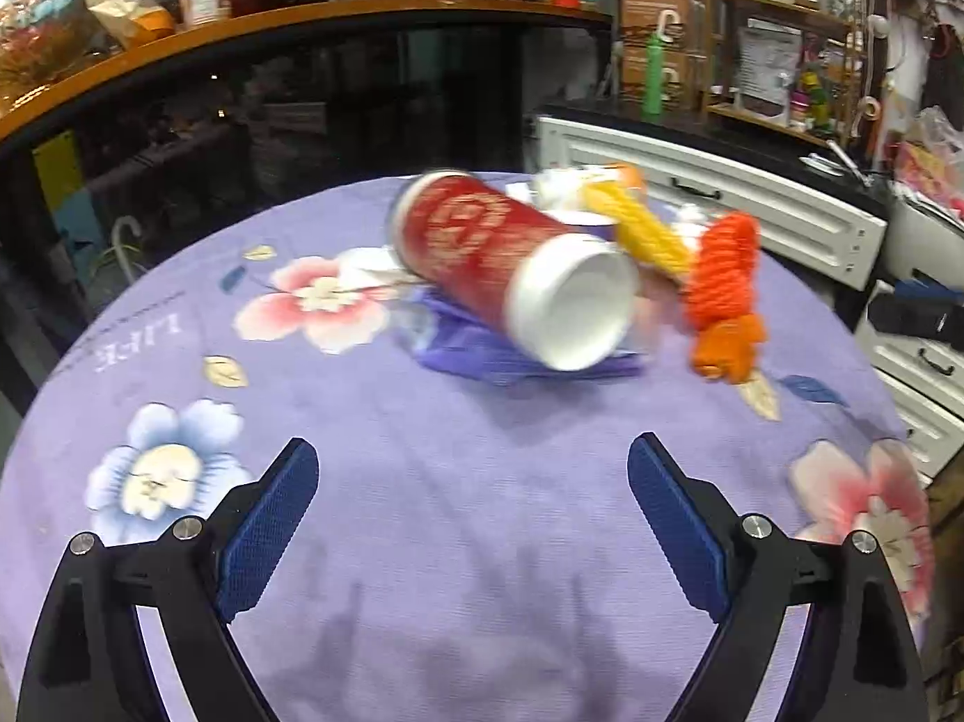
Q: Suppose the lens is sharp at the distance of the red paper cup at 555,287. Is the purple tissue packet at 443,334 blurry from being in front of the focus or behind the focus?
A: behind the focus
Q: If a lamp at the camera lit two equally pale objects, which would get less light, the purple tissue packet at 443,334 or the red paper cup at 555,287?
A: the purple tissue packet
